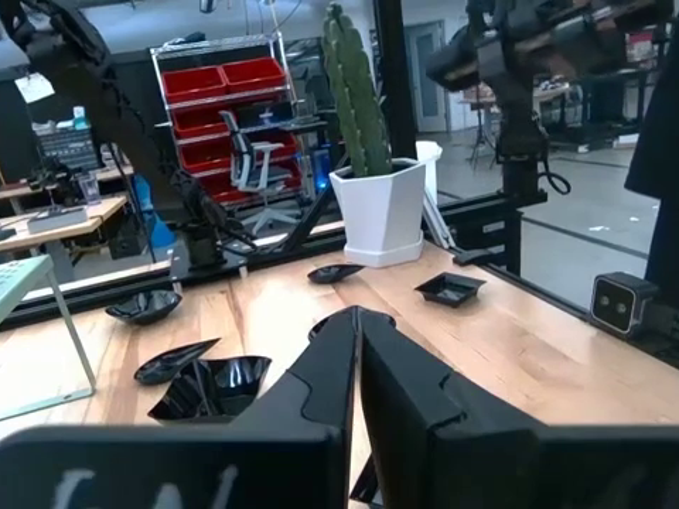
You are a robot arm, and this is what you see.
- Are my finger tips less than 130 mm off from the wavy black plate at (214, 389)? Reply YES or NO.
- NO
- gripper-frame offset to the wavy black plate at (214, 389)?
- left by 98 mm, down by 183 mm, forward by 232 mm
